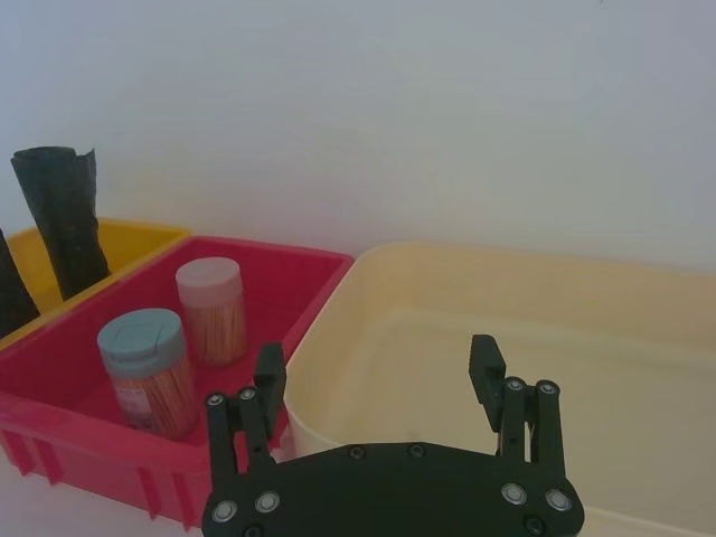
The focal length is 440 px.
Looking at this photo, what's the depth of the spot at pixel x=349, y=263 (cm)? Around 39.4 cm.
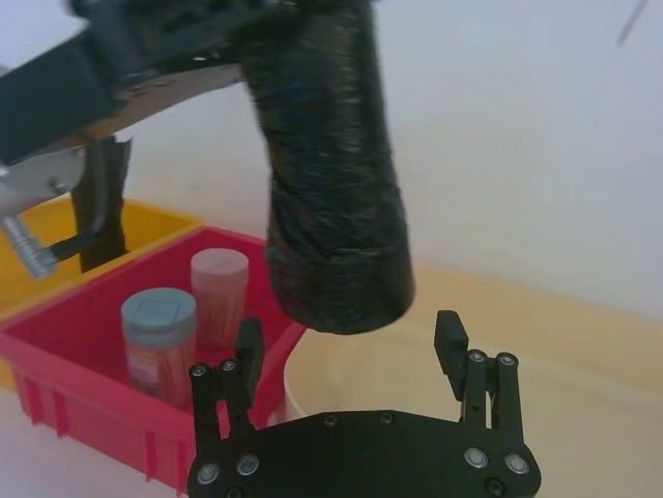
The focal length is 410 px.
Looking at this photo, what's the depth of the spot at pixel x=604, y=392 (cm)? Around 37.2 cm.
